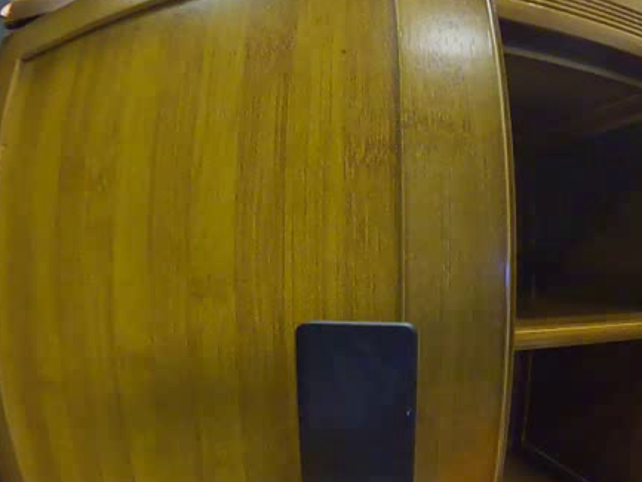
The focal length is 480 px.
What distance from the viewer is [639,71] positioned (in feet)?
0.963

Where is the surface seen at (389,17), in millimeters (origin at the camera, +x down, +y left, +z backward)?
(-94, -23, -155)

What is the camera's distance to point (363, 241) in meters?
0.153

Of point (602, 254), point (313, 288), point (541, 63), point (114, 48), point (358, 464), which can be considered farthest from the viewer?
point (602, 254)

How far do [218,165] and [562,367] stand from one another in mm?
542

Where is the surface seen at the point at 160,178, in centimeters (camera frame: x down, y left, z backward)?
(-2.9, 6.3, -17.9)

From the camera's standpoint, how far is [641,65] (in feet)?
0.953

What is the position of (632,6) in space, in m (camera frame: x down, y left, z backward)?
(-0.240, -0.253, -0.292)

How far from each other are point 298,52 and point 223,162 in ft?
0.177

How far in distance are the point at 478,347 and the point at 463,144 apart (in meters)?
0.072

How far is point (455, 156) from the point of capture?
0.143 metres

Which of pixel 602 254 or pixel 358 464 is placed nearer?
pixel 358 464

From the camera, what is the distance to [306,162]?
160 mm

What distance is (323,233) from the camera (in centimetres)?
15.7

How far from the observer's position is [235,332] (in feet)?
0.528

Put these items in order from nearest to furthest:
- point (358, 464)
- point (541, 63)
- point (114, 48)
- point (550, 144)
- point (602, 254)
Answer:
point (358, 464)
point (114, 48)
point (541, 63)
point (602, 254)
point (550, 144)

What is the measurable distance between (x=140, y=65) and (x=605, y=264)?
1.585 ft

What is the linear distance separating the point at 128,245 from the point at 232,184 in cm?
5.4

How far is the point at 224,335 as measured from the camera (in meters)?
0.162

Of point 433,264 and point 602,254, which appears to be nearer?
point 433,264

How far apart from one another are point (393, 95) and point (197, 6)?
0.103 meters

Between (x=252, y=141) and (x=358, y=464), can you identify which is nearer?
(x=358, y=464)

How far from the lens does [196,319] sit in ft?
0.544
